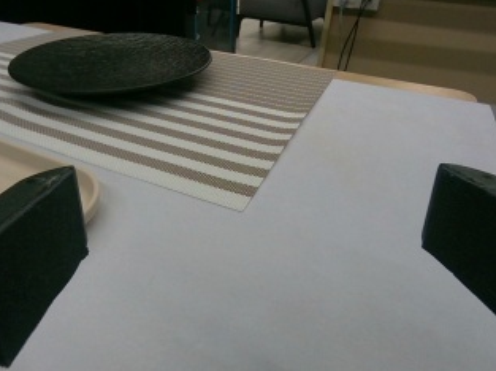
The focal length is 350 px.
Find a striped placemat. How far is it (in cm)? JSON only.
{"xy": [194, 135], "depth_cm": 28.2}
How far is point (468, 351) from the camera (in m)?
0.138
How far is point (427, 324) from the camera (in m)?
0.148
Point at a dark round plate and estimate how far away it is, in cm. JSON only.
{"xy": [114, 62], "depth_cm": 40.0}
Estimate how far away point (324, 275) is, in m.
0.170
